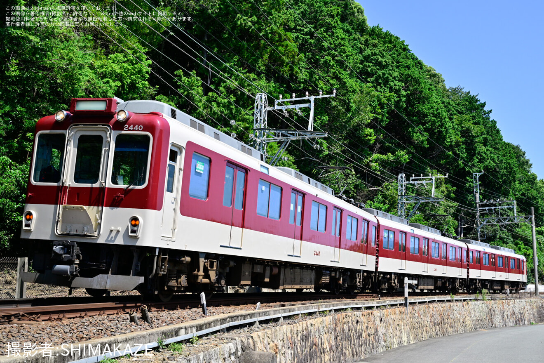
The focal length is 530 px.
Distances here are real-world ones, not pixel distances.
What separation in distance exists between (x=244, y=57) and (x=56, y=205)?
940 inches

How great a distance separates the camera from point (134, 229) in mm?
8219

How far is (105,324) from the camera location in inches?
260

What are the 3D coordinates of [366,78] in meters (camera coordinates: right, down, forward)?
(7.75, -8.46, 43.50)

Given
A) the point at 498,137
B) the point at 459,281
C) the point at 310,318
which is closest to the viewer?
the point at 310,318

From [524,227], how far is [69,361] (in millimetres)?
66476

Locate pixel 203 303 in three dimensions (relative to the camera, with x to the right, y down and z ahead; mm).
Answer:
(-1141, 2032, 8828)

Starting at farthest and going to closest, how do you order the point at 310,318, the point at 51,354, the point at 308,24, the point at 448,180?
the point at 448,180, the point at 308,24, the point at 310,318, the point at 51,354

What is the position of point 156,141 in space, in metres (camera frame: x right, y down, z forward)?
(-1.85, -0.65, 8.55)

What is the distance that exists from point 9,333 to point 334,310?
918 centimetres

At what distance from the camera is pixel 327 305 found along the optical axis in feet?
41.3

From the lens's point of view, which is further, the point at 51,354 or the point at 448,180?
the point at 448,180

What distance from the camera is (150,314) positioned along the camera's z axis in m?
7.78

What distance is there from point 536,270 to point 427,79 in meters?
22.6

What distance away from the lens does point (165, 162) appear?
863cm

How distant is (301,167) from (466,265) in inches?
469

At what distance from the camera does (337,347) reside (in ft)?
42.0

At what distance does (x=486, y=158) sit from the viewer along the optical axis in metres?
55.8

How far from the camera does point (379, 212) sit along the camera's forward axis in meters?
22.0

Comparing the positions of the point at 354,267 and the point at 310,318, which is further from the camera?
the point at 354,267

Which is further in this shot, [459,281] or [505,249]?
[505,249]

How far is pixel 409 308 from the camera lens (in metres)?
19.1

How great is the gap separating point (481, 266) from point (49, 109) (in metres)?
27.7
